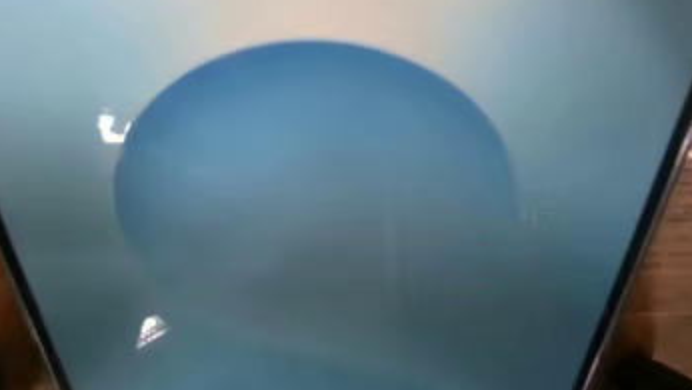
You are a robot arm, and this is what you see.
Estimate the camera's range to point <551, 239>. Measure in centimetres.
about 8.1 centimeters

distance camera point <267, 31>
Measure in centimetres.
about 6.2 centimeters

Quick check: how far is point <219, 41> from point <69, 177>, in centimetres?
about 2.5 centimeters

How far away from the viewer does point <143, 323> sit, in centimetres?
about 8.7 centimeters

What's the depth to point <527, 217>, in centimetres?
about 7.9 centimeters

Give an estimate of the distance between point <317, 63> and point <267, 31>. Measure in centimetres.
about 0.6 centimeters

